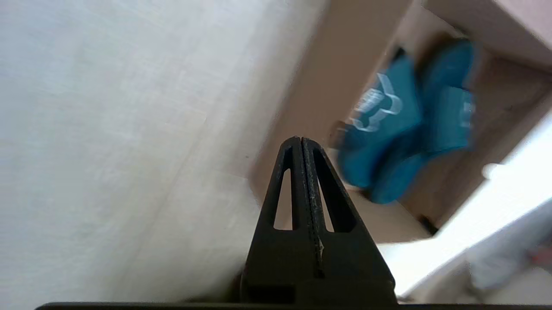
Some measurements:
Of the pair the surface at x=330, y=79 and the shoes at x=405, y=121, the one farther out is the shoes at x=405, y=121.
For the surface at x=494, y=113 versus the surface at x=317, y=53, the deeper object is the surface at x=494, y=113.
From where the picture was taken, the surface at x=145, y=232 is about 35.4 cm away.
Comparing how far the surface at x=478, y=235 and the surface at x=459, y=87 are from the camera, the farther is the surface at x=478, y=235.
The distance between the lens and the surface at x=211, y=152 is 33.0 cm.
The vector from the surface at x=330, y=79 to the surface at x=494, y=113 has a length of 29.6 cm.
